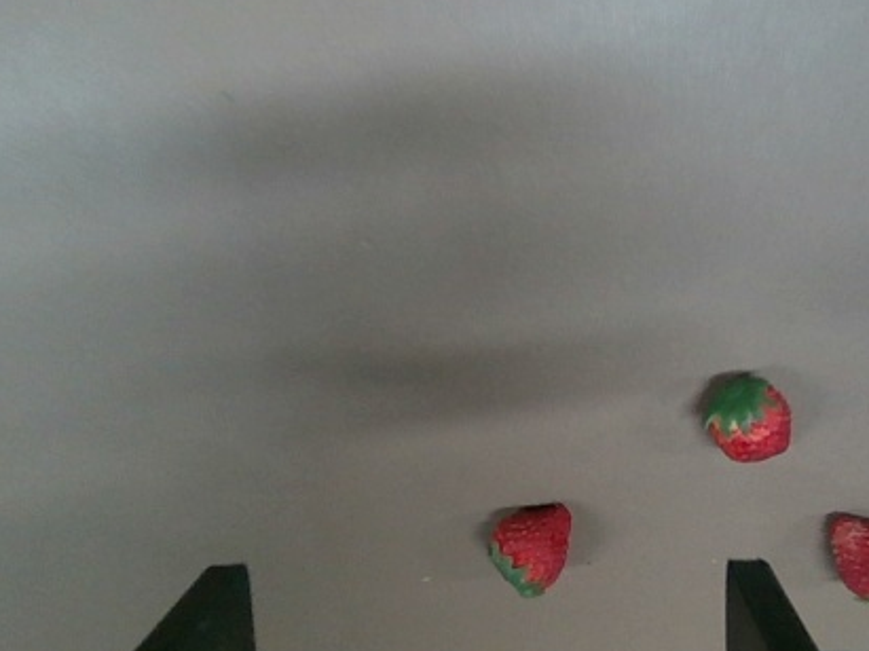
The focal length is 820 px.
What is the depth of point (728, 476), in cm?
34.1
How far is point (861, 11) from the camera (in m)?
0.288
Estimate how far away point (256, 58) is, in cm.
30.0
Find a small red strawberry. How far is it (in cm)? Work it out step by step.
Location: (531, 535)
Endpoints: (530, 506), (530, 597)
Span in the image = 597 - 506 = 91 px
Real span ≈ 3.6 cm
Distance = focal length · real span / span in the image = 820 · 3.6 / 91 = 32.4 cm
